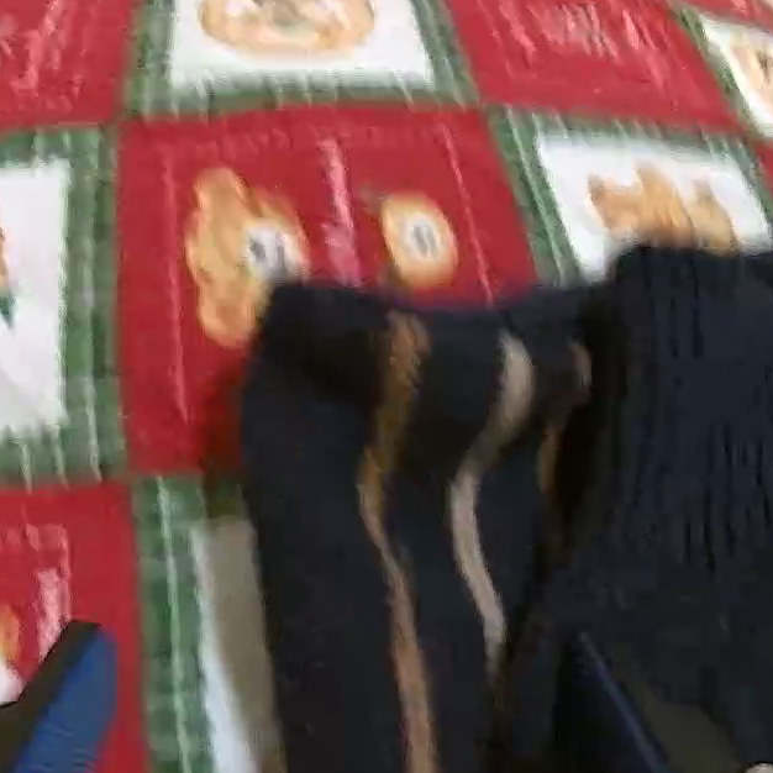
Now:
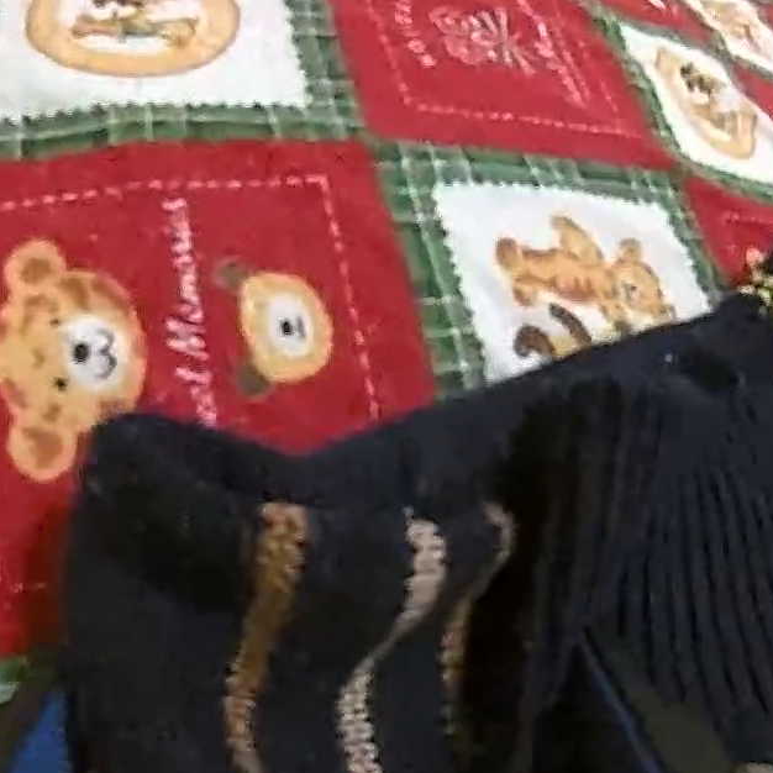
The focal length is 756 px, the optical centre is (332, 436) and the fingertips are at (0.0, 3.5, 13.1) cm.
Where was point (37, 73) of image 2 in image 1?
[213, 54]
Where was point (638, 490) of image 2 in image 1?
[695, 343]
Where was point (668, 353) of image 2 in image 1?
[728, 259]
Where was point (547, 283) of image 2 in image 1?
[631, 212]
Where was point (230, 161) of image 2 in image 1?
[372, 118]
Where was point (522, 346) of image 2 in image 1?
[610, 259]
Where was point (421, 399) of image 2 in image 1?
[526, 290]
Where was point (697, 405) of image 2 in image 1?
[749, 283]
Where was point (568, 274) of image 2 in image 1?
[649, 207]
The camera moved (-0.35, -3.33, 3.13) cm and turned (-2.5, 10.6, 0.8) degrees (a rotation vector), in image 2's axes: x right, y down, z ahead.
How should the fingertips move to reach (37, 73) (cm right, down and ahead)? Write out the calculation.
In image 1: (213, 54)
Lens distortion: large, but it mostly cancels out here
Corrected for the turn = (213, 54) rotated by (2.5, -10.6, -0.8) degrees = (53, -6)
Shift in y = -6 - 73 = -79 px
Pixels from centre = -6 - 436 = -442 px
Depth = (focal length * move down - pixels from centre * move ahead) / shift = (756 * (-3.33) - (-442) * 3.13) / (-79) = (-2517.48 - (-1383.46)) / (-79) = -1134.02 / (-79) = 14.4 cm
Right of the camera ~ -6.5 cm
Down from the camera ~ -8.0 cm
Offset = (right, down, depth) - fingertips = (-6.5, -8.0, 14.4) - (0.0, 3.5, 13.1) = (-6.5, -11.5, 1.3) cm
Between the fingers? no
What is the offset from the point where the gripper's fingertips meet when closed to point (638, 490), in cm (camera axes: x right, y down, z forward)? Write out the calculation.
In image 1: (695, 343)
Lens distortion: too large to triangulate
Depth by eye ~ 10.7 cm
Right of the camera ~ 4.6 cm
Down from the camera ~ 0.8 cm
Offset = (right, down, depth) - fingertips = (4.6, 0.8, 10.7) - (0.0, 3.5, 13.1) = (4.6, -2.7, -2.4) cm
Between the fingers? no
